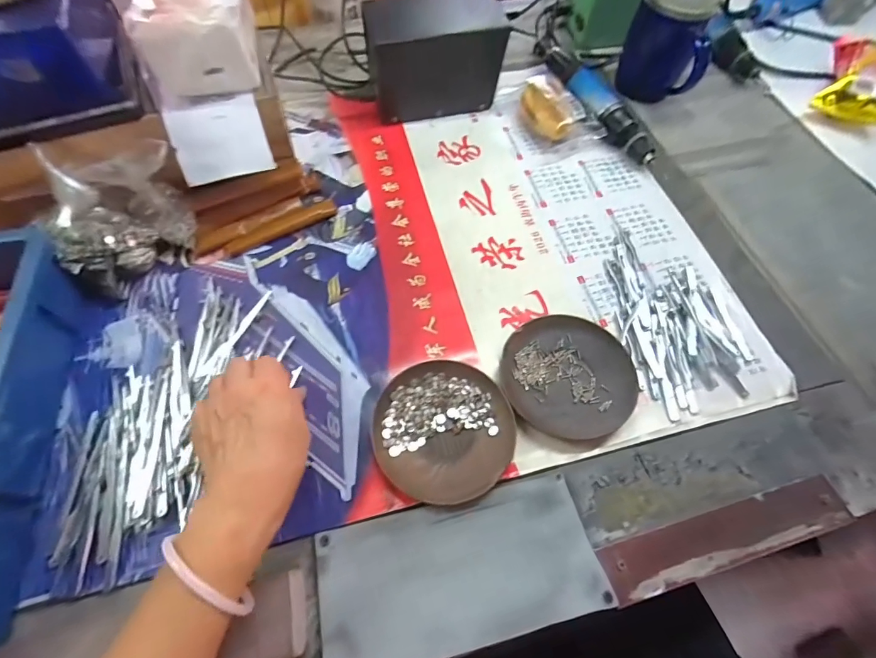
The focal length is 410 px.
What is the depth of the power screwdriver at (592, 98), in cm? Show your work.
Opposite edges: (553, 46), (649, 162)
Actual size parallel to the image plane ≈ 19.4 cm
Size in the image = √((649 − 553)² + (162 − 46)²) = 151 px
Distance = focal length × actual size ÷ size in the image = 410 × 19.4 ÷ 151 = 52.7 cm
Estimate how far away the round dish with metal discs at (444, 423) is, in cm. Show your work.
Opposite edges: (444, 359), (444, 506)
Actual size parallel to the image plane ≈ 12.3 cm
Size in the image = 506 − 359 = 147 px
Distance = focal length × actual size ÷ size in the image = 410 × 12.3 ÷ 147 = 34.3 cm
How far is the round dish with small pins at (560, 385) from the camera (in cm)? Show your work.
Opposite edges: (498, 378), (637, 378)
Actual size parallel to the image plane ≈ 12.5 cm
Size in the image = 637 − 498 = 139 px
Distance = focal length × actual size ÷ size in the image = 410 × 12.5 ÷ 139 = 36.9 cm
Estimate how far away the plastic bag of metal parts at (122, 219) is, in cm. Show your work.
Opposite edges: (43, 219), (195, 219)
Actual size parallel to the image plane ≈ 14.6 cm
Size in the image = 195 − 43 = 152 px
Distance = focal length × actual size ÷ size in the image = 410 × 14.6 ÷ 152 = 39.4 cm
